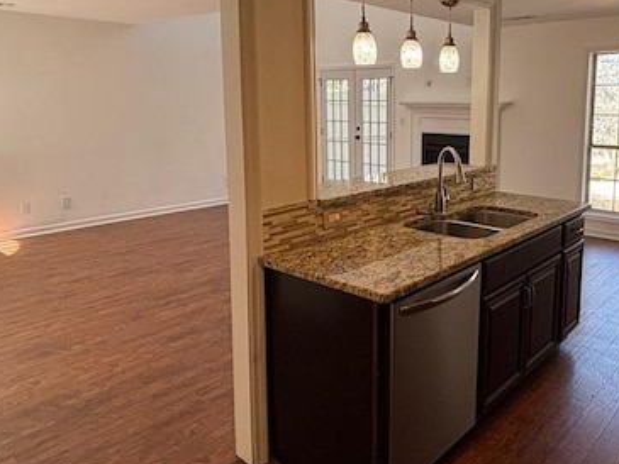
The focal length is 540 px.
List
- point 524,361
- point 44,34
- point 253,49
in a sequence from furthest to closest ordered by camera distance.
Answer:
point 44,34 > point 524,361 > point 253,49

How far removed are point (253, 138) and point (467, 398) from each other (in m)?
1.43

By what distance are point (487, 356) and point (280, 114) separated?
1420mm

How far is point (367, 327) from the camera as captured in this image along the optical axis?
6.19 feet

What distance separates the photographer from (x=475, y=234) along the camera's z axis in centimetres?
283

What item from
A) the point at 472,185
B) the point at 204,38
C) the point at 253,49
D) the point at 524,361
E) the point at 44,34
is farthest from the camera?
the point at 204,38

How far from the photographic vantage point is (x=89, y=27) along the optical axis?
6498mm

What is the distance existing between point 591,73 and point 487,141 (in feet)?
9.18

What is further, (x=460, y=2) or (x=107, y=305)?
(x=107, y=305)

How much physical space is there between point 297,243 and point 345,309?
1.66ft

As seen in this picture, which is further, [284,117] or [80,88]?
[80,88]

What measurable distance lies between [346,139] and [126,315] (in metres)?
4.69

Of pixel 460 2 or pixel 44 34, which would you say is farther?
pixel 44 34

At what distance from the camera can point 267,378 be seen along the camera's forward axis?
7.76 feet

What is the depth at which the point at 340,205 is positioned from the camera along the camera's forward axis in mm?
2534

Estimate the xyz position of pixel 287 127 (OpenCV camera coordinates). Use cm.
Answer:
(-8, -43, 221)

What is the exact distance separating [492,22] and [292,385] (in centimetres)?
259

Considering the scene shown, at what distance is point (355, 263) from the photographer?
2.15 m

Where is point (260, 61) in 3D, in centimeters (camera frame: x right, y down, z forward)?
(-18, -66, 207)

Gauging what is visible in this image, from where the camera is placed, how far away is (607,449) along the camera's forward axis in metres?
2.34

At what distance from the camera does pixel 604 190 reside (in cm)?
559

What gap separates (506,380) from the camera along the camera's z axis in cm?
263

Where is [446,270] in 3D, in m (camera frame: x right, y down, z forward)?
(0.54, 0.15, 2.05)
